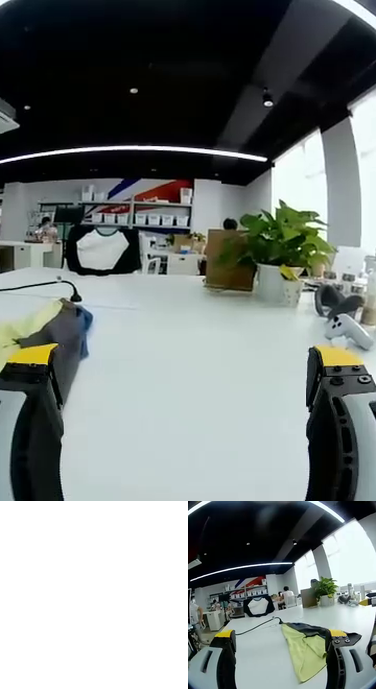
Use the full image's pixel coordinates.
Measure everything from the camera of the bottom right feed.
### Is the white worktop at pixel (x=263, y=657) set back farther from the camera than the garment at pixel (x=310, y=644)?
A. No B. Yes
A

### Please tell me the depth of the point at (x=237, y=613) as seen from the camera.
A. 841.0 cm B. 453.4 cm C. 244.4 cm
B

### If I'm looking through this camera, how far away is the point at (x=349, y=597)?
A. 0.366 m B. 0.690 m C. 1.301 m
B

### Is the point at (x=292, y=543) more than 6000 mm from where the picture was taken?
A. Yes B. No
B

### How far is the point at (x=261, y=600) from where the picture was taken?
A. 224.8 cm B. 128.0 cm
B

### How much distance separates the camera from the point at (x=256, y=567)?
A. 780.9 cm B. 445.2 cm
B

